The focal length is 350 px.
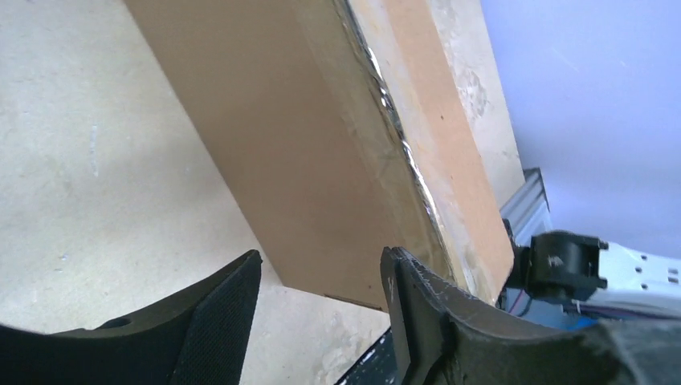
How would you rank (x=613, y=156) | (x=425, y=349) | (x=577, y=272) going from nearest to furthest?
(x=425, y=349) < (x=577, y=272) < (x=613, y=156)

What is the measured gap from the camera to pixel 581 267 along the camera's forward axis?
404 mm

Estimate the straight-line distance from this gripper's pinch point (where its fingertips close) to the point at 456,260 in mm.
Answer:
58

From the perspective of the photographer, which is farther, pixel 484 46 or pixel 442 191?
pixel 484 46

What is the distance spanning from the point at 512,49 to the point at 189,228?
2.133 ft

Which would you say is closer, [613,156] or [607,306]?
[607,306]

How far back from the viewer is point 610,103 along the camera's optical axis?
1.893 feet

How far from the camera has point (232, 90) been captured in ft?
0.66

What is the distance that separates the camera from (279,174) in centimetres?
21.3

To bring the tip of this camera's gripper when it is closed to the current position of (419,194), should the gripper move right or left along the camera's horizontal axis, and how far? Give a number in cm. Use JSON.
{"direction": "right", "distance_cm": 3.9}

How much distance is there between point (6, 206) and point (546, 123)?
2.472 feet

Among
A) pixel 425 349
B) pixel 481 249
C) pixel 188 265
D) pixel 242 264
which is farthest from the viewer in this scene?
pixel 188 265

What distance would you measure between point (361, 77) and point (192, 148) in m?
0.18

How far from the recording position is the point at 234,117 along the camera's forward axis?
21.5 centimetres

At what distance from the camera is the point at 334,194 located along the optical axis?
0.18 meters

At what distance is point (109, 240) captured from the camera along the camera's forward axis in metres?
0.22

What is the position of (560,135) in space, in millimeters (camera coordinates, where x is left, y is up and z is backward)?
(-408, 115, -650)

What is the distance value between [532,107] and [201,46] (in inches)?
25.44

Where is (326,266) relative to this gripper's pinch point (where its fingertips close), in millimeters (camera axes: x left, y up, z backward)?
(5, -24, -85)

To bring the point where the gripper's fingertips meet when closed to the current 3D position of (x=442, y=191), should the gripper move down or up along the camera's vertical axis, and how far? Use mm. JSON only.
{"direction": "up", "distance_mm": 26}

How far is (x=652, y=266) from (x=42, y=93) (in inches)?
22.47

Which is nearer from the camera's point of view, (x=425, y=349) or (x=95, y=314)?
(x=425, y=349)

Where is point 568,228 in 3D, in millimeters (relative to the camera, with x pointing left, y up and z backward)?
(-464, -70, -712)

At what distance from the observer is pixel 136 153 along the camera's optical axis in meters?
0.24

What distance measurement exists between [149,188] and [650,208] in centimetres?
76.5

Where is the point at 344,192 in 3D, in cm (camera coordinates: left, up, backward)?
(0.1, 0.1, -17.7)

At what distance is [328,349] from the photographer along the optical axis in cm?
33.3
